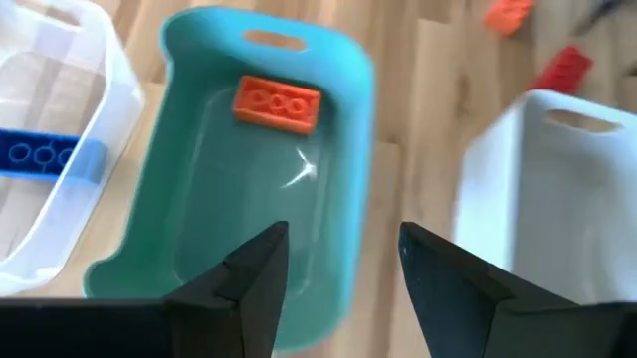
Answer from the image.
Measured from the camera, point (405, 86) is 30.7 centimetres away.
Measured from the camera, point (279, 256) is 8.5 centimetres away.
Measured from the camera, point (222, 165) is 26.3 centimetres away.
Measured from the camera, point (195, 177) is 25.8 centimetres away.
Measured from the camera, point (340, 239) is 22.1 centimetres away.
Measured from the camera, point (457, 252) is 8.2 centimetres away.
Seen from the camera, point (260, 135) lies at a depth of 27.3 centimetres.
